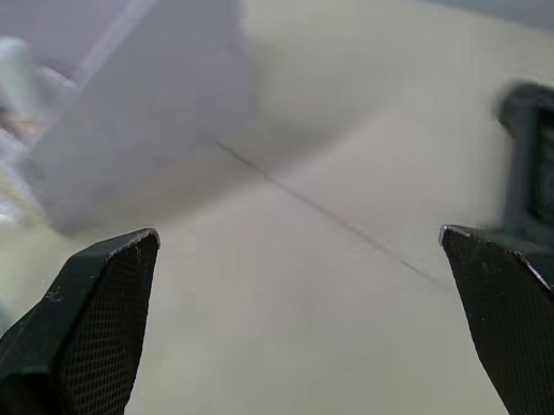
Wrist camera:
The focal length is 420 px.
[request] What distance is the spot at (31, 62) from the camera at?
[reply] About 23.4 centimeters from the camera.
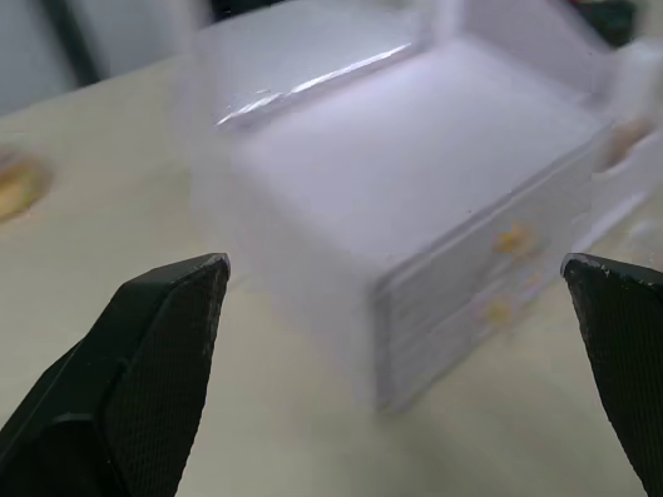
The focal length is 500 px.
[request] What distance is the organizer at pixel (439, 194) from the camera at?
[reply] About 21.5 centimeters from the camera.
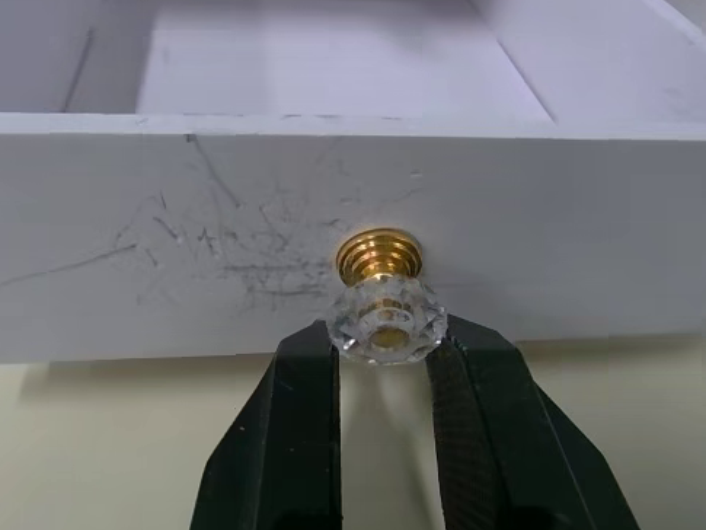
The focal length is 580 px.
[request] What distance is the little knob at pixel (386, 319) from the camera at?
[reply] About 8.0 centimeters from the camera.
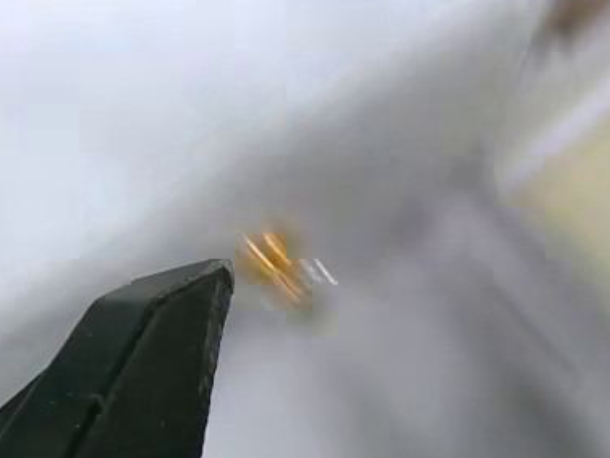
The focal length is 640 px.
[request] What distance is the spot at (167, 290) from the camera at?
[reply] About 8.2 centimeters from the camera.
